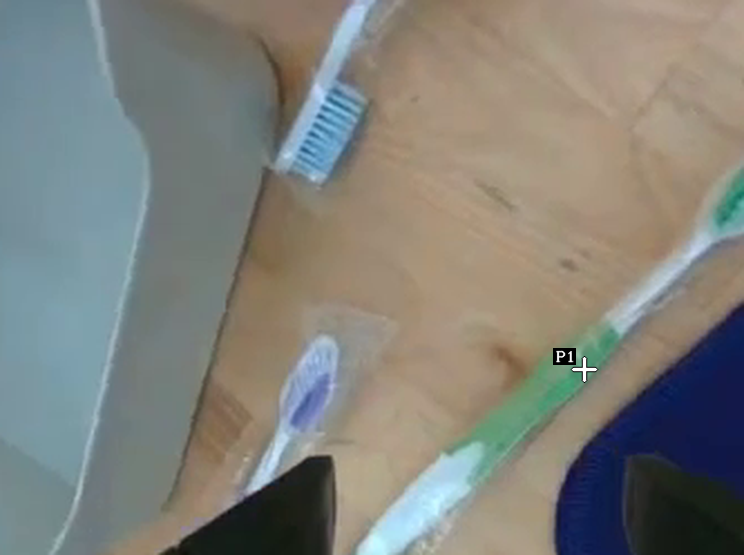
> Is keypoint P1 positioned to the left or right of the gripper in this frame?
right
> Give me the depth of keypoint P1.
20.4 cm
